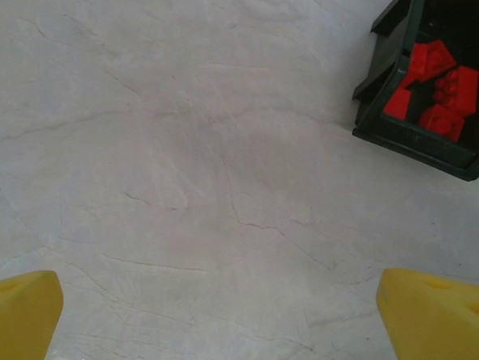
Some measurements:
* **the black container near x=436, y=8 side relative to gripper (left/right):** right
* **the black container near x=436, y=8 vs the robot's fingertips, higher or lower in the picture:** higher
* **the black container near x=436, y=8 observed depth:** 32.7 cm
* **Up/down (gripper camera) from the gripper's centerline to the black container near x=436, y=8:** up
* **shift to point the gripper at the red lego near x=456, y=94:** right 23.5 cm / up 0.2 cm
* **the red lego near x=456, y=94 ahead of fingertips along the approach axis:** 23.8 cm
